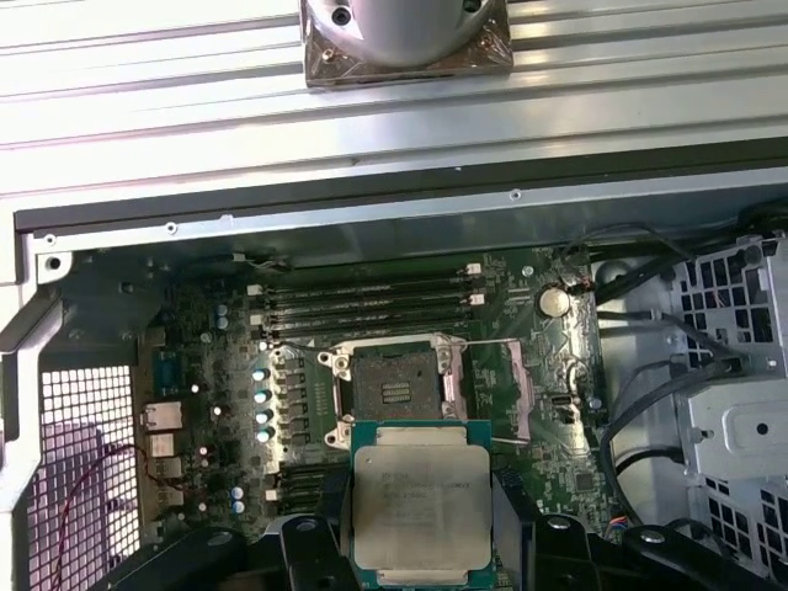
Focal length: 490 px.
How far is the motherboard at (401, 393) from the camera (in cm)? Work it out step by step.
Real size ~ 30.5 cm
Edge pixels: (145, 400), (602, 388)
Size in the image = sqrt((602 - 145)**2 + (400 - 388)**2) = 457 px
Depth = focal length * real size / size in the image = 490 * 30.5 / 457 = 32.7 cm
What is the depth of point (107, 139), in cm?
37.5
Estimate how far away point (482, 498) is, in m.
0.155
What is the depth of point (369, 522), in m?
0.155
